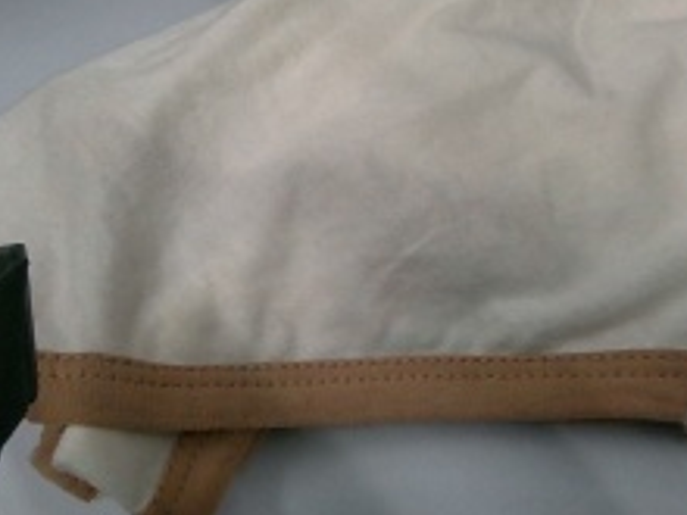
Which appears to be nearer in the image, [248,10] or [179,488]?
[179,488]

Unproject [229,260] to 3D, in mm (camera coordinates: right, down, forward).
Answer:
(-24, 1, 141)

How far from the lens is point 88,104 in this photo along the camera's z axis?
0.147 m

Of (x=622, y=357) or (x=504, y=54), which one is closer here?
(x=622, y=357)

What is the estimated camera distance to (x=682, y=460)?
0.125 meters

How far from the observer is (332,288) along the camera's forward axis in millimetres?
142

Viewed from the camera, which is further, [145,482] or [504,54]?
[504,54]

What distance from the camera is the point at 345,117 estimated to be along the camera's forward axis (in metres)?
0.151

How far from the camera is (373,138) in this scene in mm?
149

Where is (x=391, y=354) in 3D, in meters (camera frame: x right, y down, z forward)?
(0.009, 0.019, 0.138)

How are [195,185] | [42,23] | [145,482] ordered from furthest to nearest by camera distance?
[42,23] > [195,185] > [145,482]

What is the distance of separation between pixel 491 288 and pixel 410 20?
67 mm

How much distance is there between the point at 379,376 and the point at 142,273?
53 millimetres

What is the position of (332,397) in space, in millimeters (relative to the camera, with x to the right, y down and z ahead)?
(-2, 27, 132)

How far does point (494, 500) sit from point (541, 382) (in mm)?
23

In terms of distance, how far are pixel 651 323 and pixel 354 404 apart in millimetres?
54

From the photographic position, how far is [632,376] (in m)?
0.127

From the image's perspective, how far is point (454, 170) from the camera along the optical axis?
14.7 cm

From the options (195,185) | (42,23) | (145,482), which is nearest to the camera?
(145,482)

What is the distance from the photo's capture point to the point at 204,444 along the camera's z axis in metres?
0.131

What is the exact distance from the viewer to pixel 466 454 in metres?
0.130

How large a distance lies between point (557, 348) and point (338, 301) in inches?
1.70

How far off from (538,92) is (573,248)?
0.121ft
